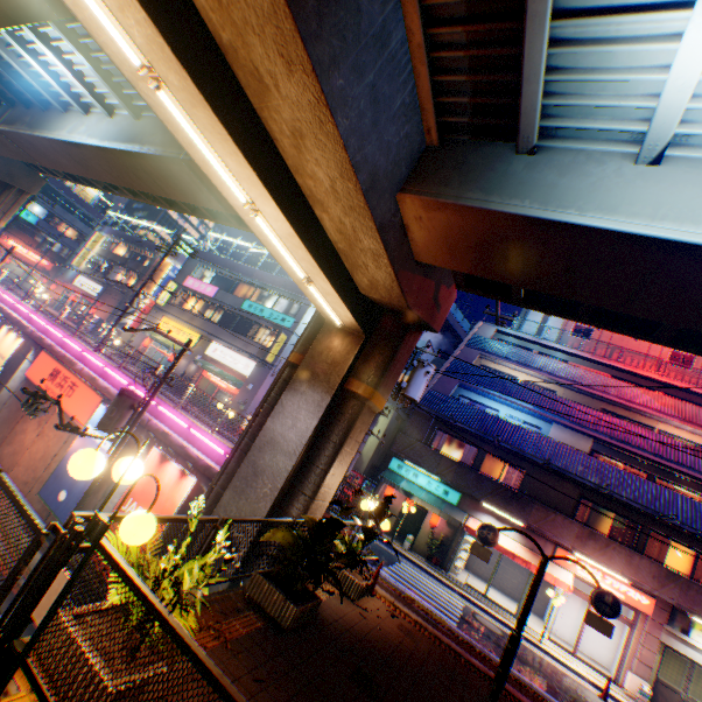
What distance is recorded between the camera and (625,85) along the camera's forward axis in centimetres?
517

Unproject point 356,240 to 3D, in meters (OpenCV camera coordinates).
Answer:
(0.11, -2.26, 7.63)

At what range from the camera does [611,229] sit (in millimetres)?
5401

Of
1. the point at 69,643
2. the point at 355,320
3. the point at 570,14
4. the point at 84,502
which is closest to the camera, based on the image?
the point at 69,643

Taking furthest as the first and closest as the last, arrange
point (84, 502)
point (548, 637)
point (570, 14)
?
point (548, 637) → point (84, 502) → point (570, 14)

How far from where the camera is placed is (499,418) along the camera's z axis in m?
21.8

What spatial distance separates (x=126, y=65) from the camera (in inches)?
203

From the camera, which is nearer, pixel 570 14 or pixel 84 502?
pixel 570 14

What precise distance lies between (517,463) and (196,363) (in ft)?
80.5

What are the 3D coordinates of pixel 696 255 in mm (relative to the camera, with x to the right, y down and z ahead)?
(4708, -1297, 5093)

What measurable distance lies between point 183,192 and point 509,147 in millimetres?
10265

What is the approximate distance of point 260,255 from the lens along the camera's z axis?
68070mm

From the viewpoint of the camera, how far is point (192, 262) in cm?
3707

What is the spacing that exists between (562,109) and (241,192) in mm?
5471

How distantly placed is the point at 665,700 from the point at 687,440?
1321 centimetres

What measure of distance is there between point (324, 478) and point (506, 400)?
1630cm

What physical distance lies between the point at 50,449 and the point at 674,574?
1119 inches

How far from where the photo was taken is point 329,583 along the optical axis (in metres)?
9.31

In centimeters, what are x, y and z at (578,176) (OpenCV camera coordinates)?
(361, -276, 591)

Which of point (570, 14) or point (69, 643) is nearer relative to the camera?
point (69, 643)

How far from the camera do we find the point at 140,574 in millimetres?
3753

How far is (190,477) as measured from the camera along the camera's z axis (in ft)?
44.6

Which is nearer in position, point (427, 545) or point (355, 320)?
point (355, 320)
